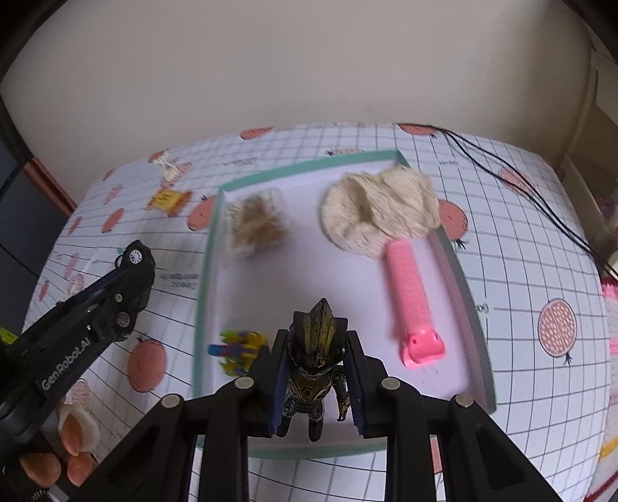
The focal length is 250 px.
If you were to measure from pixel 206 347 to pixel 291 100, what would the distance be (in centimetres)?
45.6

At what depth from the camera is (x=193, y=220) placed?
1.053 feet

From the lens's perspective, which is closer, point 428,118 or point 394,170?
point 394,170

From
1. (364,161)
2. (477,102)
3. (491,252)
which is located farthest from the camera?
(477,102)

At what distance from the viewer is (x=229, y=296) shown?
236 millimetres

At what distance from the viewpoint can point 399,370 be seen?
0.552ft

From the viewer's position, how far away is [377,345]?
0.184m

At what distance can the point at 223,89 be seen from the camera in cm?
42.2

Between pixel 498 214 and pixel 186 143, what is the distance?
2.238 feet

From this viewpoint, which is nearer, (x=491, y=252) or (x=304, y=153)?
(x=491, y=252)

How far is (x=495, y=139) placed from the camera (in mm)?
347

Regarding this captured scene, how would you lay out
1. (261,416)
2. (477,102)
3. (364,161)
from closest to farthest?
1. (261,416)
2. (364,161)
3. (477,102)

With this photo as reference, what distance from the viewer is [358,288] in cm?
21.5

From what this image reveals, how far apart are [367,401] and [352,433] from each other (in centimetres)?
12.2

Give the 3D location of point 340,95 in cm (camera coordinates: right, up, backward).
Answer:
(5.7, 29.8, -39.9)

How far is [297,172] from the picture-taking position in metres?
0.297

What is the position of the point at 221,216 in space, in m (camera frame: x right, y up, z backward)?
(-0.101, 0.041, -0.269)

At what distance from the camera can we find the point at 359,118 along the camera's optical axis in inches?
16.89

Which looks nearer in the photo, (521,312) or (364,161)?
(521,312)

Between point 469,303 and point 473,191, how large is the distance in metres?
0.167

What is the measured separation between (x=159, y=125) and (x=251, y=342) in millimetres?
642

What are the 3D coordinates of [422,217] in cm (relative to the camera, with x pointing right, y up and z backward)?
(10.1, 3.2, -20.3)

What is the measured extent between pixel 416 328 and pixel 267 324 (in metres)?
0.128
